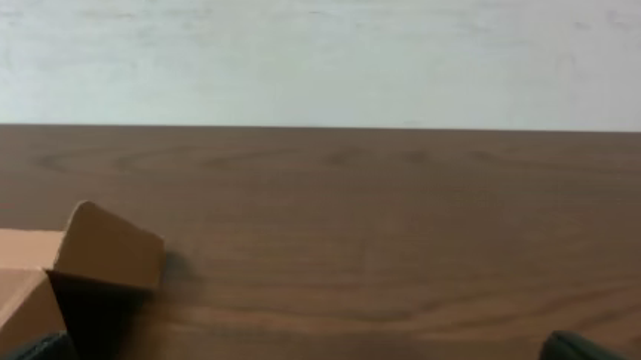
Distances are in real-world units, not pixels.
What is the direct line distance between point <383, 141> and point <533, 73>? 0.195m
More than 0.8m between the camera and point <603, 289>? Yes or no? no
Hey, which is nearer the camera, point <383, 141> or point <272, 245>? point <272, 245>
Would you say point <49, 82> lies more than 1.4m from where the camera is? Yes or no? no
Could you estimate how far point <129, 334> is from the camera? 0.318m
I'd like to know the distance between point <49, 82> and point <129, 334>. 0.396m
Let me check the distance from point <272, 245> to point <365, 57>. 0.274m
